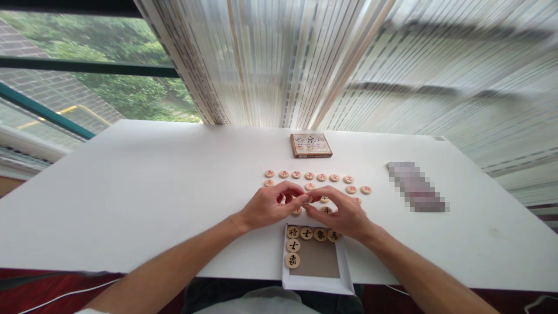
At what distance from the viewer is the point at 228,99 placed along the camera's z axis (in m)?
0.43

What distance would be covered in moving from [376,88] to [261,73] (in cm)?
33.7

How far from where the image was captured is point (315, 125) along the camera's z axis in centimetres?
49.3

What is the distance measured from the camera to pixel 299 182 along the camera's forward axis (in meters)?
0.36

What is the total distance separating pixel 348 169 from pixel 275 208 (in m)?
0.26

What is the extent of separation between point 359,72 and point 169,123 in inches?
25.36

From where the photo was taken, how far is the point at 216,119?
0.49 meters

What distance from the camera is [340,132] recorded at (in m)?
0.57

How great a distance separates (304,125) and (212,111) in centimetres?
32.1

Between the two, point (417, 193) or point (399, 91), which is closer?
point (417, 193)

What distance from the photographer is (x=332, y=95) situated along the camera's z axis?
376 mm

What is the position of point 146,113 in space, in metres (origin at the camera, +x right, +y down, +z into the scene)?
(-7.656, -3.187, 7.815)

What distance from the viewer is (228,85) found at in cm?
38.1

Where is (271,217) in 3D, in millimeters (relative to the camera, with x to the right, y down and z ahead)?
(-14, 139, 231)

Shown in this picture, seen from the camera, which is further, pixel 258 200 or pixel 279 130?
pixel 279 130

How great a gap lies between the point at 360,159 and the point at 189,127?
60.0 centimetres

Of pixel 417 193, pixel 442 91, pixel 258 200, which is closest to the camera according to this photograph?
pixel 258 200

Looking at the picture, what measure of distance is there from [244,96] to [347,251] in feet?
1.76

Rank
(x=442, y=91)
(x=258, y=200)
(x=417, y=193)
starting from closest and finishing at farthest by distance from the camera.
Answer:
(x=258, y=200), (x=417, y=193), (x=442, y=91)

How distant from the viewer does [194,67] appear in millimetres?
309

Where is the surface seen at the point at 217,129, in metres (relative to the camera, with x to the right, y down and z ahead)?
(-0.230, -0.130, 0.502)

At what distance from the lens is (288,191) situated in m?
0.26
